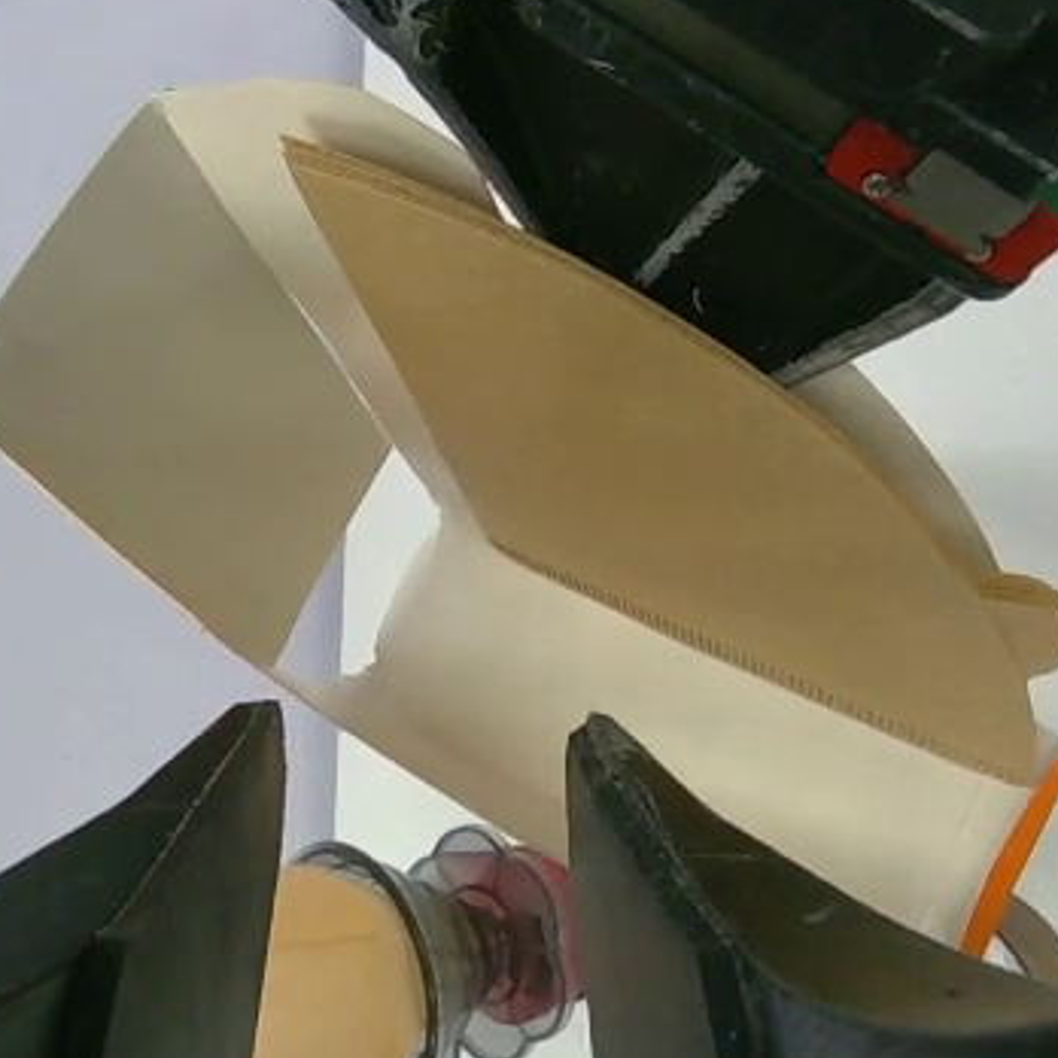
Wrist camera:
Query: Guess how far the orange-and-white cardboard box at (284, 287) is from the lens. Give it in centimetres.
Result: 19.2 cm.
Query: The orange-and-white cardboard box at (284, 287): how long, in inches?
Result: 7.2 in or so.
